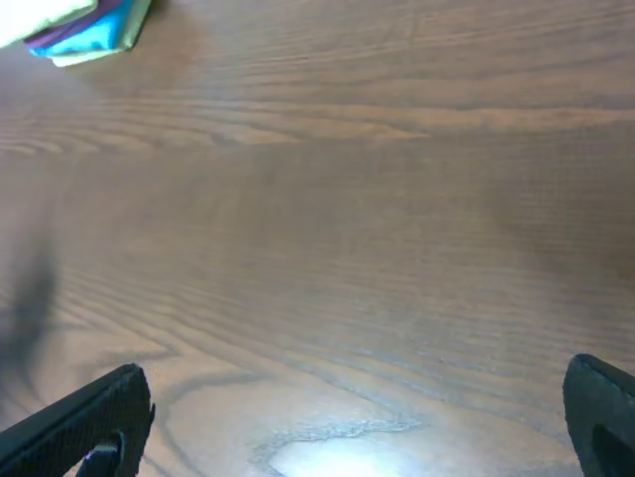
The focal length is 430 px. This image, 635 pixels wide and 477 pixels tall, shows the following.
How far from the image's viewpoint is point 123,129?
478 millimetres

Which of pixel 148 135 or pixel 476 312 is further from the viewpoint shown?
pixel 148 135

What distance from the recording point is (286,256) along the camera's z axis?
1.036 ft

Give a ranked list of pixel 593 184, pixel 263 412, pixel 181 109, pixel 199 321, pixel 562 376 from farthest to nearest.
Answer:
pixel 181 109, pixel 199 321, pixel 263 412, pixel 593 184, pixel 562 376

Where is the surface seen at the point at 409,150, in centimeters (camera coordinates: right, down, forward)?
(6.5, -6.1, 29.6)

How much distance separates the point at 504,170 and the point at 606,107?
0.067 meters

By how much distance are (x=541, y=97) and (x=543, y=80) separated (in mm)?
13

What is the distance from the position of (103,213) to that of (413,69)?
32.6 cm

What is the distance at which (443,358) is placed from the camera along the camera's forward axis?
0.238 meters

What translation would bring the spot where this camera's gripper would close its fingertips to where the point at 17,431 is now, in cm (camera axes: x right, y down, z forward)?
(-5.2, -0.5, -2.6)

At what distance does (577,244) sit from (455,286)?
69 millimetres

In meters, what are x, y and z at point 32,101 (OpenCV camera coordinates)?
(-0.393, -0.190, 0.616)

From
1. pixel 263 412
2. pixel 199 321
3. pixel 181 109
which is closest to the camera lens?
pixel 263 412

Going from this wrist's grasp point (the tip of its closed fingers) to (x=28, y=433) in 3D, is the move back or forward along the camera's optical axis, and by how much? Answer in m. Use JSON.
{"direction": "back", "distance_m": 0.027}

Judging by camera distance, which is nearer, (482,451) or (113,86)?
(482,451)

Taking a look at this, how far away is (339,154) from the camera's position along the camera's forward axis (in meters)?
0.324

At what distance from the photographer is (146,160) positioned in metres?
0.437

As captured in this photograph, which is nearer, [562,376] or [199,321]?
[562,376]

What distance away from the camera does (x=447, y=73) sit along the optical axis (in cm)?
30.1

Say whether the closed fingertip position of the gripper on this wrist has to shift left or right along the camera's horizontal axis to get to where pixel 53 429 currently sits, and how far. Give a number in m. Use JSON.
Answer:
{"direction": "left", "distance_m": 0.048}

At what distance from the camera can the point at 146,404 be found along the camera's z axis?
99mm

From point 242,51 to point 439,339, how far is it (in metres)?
0.336

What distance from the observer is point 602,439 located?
7.9 cm

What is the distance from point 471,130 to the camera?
277mm

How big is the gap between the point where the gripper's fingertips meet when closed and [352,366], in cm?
17.5

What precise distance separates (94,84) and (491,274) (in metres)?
0.531

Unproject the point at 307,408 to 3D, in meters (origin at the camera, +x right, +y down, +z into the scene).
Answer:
(-0.006, 0.106, 0.268)
